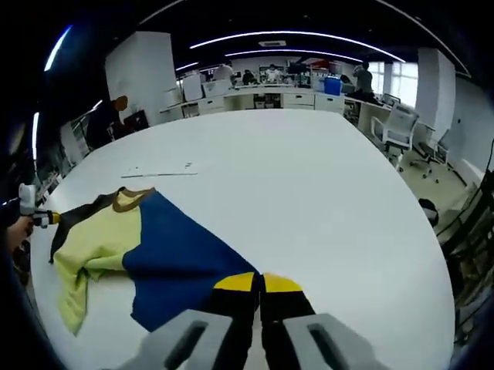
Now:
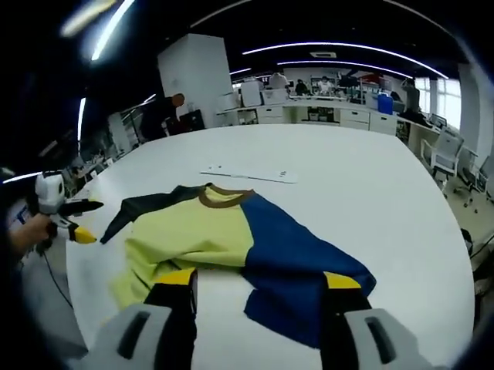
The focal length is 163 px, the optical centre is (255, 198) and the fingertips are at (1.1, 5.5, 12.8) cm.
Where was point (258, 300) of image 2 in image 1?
[141, 302]
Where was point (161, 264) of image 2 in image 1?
[80, 274]
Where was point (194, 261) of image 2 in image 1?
[96, 268]
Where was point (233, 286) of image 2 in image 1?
[125, 289]
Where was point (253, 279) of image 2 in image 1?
[137, 282]
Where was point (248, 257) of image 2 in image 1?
[125, 259]
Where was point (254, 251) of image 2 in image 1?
[133, 253]
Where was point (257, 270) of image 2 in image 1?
[138, 272]
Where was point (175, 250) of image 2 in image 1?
[82, 258]
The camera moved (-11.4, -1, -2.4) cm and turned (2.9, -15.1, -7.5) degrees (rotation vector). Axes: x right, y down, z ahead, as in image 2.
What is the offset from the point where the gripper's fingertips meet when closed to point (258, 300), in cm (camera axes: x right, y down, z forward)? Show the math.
Match in image 1: (141, 302)
Lens distortion: too large to triangulate
Depth: about 16.5 cm
Right of the camera: about 0.3 cm
Down from the camera: about 12.1 cm
Offset = (right, down, depth) - fingertips = (0.3, 12.1, 16.5) - (1.1, 5.5, 12.8) = (-0.8, 6.6, 3.7) cm
Between the fingers? no
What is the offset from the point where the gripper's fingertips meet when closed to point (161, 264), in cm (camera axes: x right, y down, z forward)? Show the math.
Match in image 1: (80, 274)
Lens distortion: too large to triangulate
Depth: about 21.3 cm
Right of the camera: about -14.9 cm
Down from the camera: about 10.5 cm
Offset = (right, down, depth) - fingertips = (-14.9, 10.5, 21.3) - (1.1, 5.5, 12.8) = (-16.0, 5.0, 8.5) cm
Between the fingers? no
